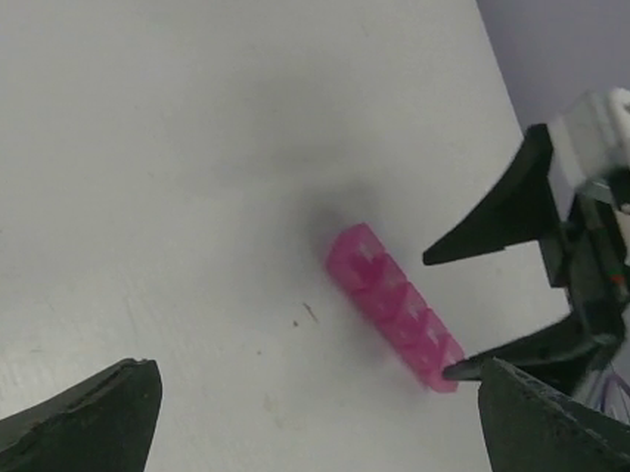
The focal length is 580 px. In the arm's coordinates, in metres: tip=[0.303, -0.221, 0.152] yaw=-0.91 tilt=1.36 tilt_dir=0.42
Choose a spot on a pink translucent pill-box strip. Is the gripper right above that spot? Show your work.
Pink translucent pill-box strip: at (362, 266)
Spot straight below the gripper: (76, 426)
Error right in the picture ≈ 0.158 m
Error up in the picture ≈ 0.118 m
Picture right, in the arm's axes = (cos(yaw), sin(yaw)) = (cos(-0.91), sin(-0.91)) = (0.614, -0.790)
Picture up, in the arm's axes = (-sin(yaw), cos(yaw)) = (0.790, 0.614)
Move = error right · picture right + error up · picture up = 0.158 · (0.614, -0.790) + 0.118 · (0.790, 0.614) = (0.190, -0.052) m
Target = tip + move = (0.303, -0.221) + (0.190, -0.052) = (0.493, -0.273) m
Length of the move = √(0.190² + (-0.052)²) = 0.197 m
Lined up (within 0.02 m)? 0.197 ≥ 0.02, so no
